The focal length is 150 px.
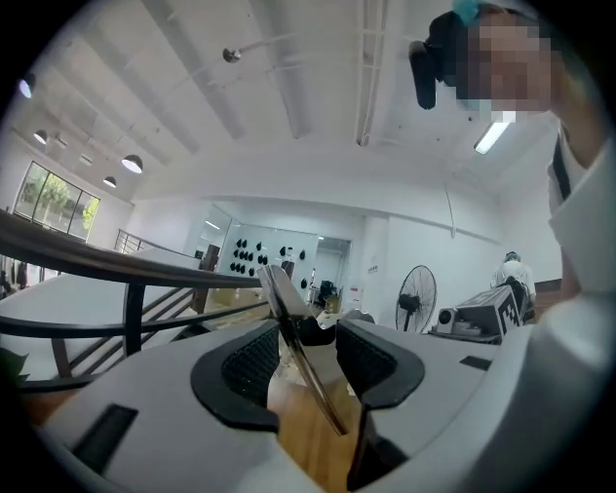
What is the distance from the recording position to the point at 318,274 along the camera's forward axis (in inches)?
270.65

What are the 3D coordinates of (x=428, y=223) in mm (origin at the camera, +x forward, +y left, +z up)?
(1790, -1769, 341)

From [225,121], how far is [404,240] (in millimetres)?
3984

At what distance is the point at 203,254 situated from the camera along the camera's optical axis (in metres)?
3.607

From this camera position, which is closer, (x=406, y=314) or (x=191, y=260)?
(x=406, y=314)

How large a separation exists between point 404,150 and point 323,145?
1431 millimetres

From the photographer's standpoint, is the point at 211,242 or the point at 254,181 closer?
the point at 254,181

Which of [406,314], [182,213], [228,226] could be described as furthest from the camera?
[228,226]

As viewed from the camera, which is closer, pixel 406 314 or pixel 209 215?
pixel 406 314

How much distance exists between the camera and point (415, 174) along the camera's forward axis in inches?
77.56

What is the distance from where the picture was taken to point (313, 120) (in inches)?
84.73

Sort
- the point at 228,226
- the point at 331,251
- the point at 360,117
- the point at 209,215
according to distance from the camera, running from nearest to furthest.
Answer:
the point at 360,117 → the point at 209,215 → the point at 228,226 → the point at 331,251

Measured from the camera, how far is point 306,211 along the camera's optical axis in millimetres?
4173

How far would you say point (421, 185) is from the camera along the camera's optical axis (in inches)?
75.27

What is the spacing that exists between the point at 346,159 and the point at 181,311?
3584 mm

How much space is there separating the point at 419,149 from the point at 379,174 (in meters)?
0.927

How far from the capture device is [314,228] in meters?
4.064

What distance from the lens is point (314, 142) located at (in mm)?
2394

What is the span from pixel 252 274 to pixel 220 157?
3.136 metres

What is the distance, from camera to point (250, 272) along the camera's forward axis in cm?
407.1

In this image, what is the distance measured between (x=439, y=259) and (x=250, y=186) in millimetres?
3132

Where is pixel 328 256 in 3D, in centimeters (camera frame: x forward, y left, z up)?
(692.1, -100.0, -49.0)

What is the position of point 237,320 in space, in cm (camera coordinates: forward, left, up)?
(269.0, 147.2, -153.3)
